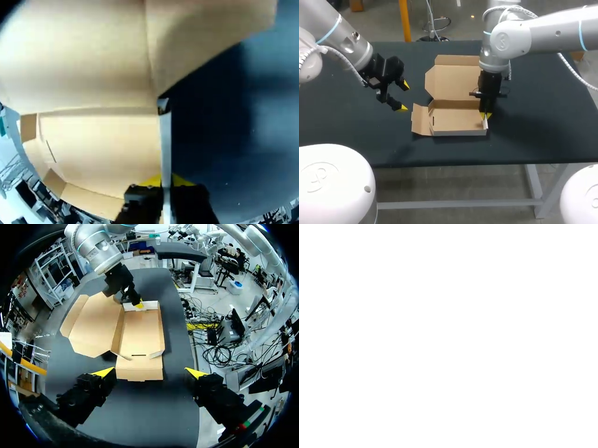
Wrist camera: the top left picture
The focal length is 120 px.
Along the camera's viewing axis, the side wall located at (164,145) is 72 mm out.
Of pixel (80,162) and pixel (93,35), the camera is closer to pixel (93,35).
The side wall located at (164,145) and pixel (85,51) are 109 mm apart.
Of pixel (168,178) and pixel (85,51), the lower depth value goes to pixel (168,178).
